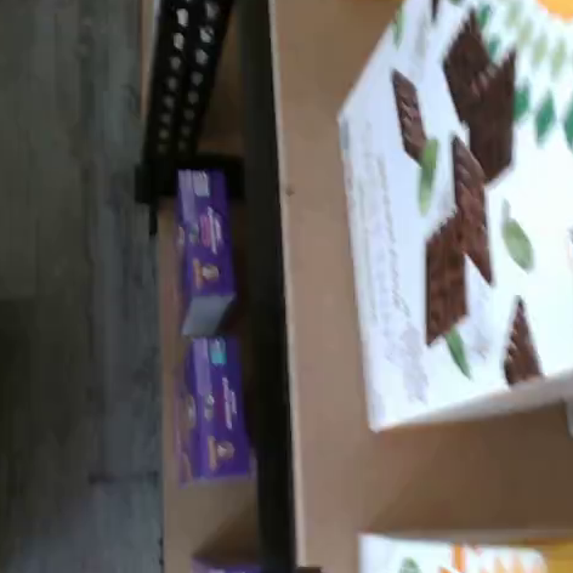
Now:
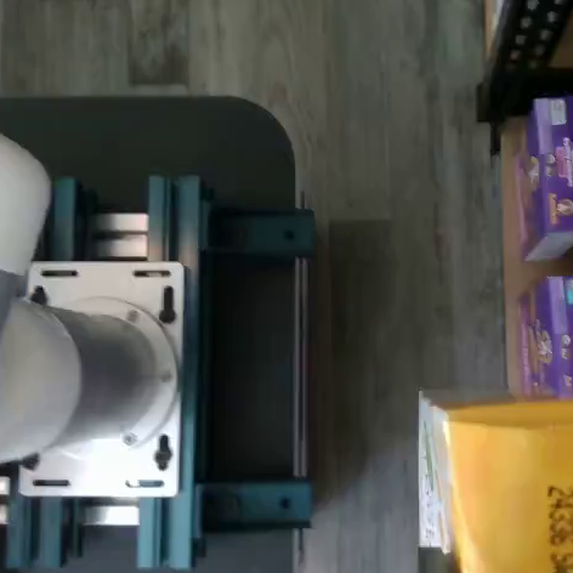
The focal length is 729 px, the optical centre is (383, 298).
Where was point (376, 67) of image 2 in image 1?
[25, 141]
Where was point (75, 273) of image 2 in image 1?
out of view
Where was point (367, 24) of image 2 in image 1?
[15, 99]
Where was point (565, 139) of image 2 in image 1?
[208, 208]
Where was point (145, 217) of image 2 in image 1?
out of view
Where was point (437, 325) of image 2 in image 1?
[87, 409]
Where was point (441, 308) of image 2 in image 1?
[92, 391]
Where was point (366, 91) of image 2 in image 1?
[11, 164]
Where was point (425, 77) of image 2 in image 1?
[79, 156]
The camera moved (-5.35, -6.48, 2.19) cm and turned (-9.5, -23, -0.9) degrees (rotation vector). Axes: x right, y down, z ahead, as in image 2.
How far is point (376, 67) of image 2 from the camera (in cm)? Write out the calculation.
Same point in image 1: (25, 141)
Lens distortion: small
Corrected for the turn = (25, 141) rotated by (9.5, 23, 0.9) degrees = (338, 28)
Parallax in y = 28 − 67 = -39 px
Pixels from centre = 28 − 298 = -270 px
Depth = (focal length × move down − pixels from centre × move ahead) / parallax = (729 × (-6.48) − (-270) × 2.19) / (-39) = (-4723.92 − (-591.3)) / (-39) = -4132.62 / (-39) = 106.0 cm
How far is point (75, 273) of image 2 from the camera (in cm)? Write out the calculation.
Same point in image 1: out of view, so can't triangulate
Depth by eye ≈ 62.3 cm
